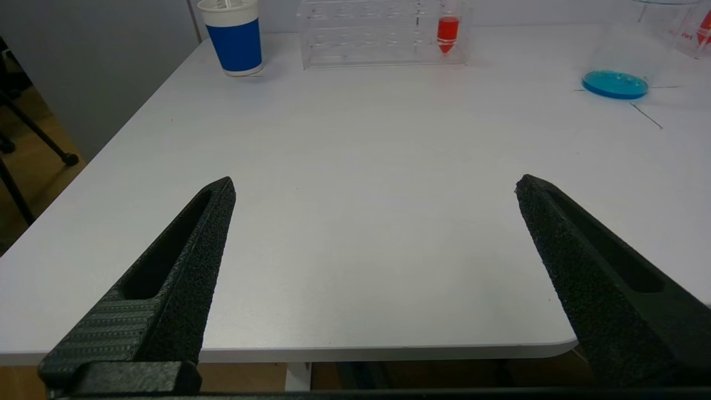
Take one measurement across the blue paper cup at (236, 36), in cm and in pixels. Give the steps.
Physical size ≈ 6.6 cm
Edge pixels: (211, 39), (259, 35)
Apparent size = √((259 - 211)² + (39 - 35)²) = 48 px
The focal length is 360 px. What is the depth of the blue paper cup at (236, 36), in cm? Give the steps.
Distance from the camera = focal length × physical size / apparent size = 360 × 6.6 / 48 = 49.5 cm
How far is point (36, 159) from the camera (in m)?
1.75
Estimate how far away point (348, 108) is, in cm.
43.1
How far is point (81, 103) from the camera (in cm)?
85.9
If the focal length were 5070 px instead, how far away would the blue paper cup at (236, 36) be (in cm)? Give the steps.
Distance from the camera = focal length × physical size / apparent size = 5070 × 6.6 / 48 = 697.1 cm
